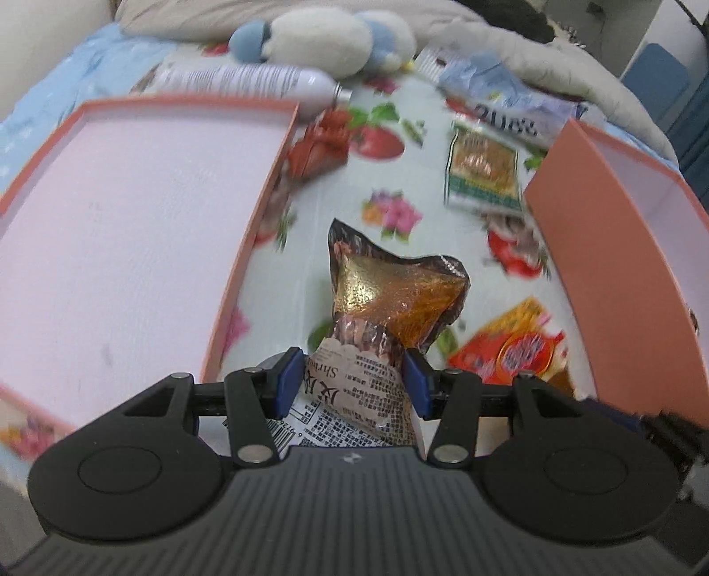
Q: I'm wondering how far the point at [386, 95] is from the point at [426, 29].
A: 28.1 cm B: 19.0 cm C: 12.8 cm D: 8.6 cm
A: B
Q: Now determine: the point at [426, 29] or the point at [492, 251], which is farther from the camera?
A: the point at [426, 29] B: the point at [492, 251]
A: A
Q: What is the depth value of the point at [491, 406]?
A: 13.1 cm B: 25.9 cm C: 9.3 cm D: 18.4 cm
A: C
